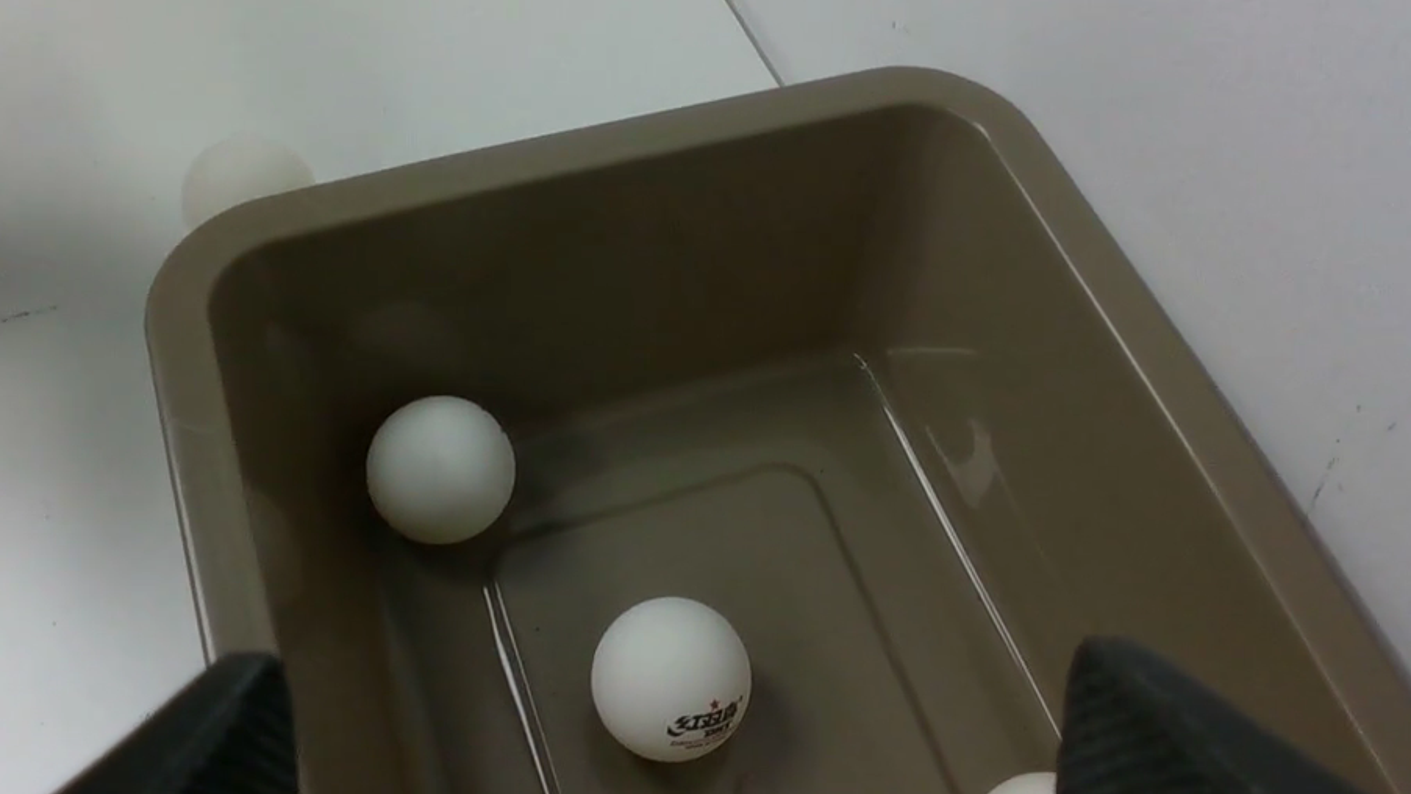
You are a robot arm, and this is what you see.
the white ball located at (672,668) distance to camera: 331 mm
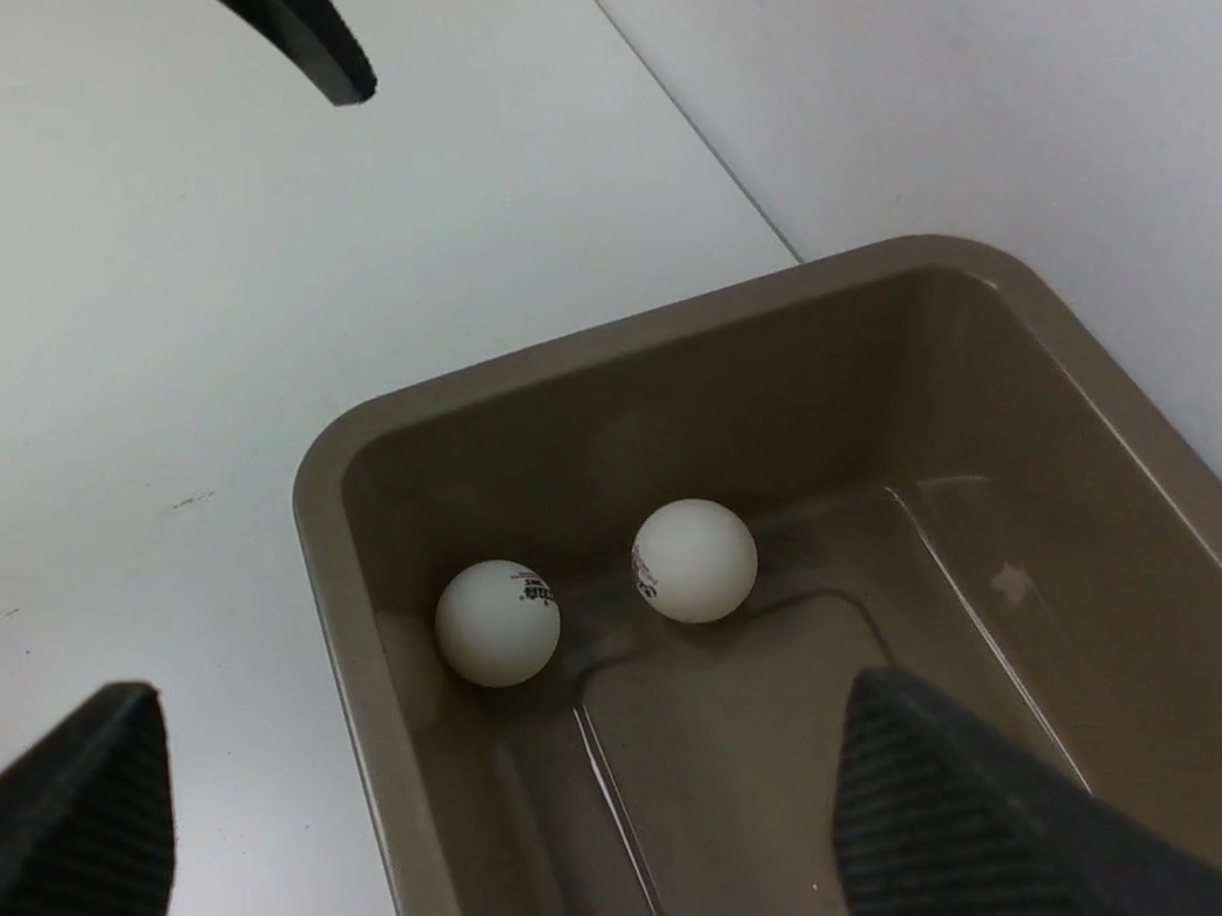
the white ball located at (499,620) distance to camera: 372 mm
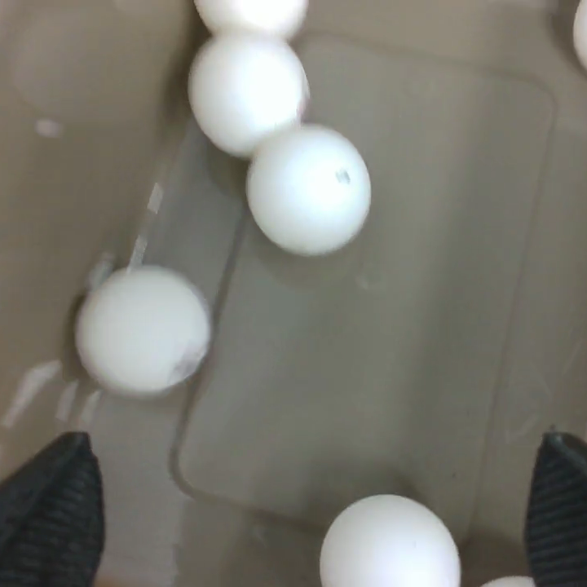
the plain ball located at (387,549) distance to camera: 198 mm
